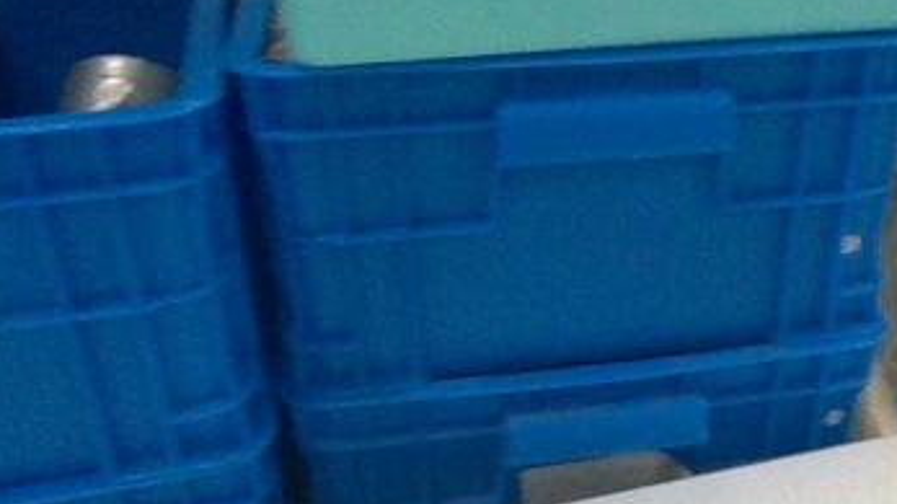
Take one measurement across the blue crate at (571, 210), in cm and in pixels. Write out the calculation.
True size ≈ 30.3 cm
Edge pixels: (263, 183), (883, 239)
Size in the image = √((883 - 263)² + (239 - 183)²) = 623 px
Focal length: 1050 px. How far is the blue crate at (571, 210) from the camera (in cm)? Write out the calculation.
Depth = focal length · true size / size in the image = 1050 · 30.3 / 623 = 51.1 cm
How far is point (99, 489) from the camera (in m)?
0.43
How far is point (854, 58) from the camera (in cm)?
47.4
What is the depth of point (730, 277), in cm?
52.0
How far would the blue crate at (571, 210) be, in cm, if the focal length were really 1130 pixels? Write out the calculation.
Depth = focal length · true size / size in the image = 1130 · 30.3 / 623 = 55.0 cm
